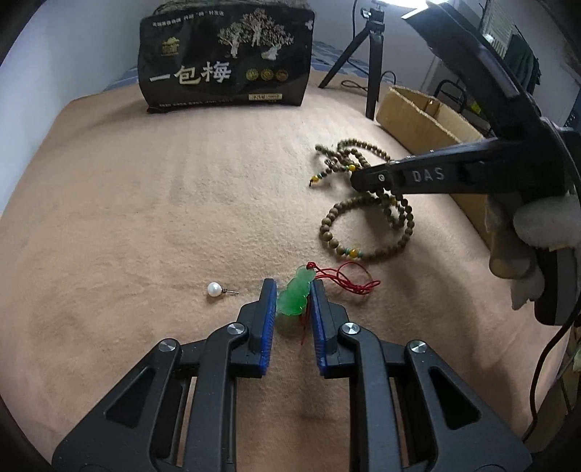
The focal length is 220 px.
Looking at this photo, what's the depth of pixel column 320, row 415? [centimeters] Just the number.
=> 9.2
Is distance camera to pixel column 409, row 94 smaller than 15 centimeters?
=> no
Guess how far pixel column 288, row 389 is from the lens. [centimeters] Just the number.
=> 10.0
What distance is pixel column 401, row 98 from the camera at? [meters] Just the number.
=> 0.231
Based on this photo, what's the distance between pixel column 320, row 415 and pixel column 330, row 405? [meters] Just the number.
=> 0.008
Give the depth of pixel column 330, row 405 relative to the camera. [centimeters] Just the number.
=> 9.6
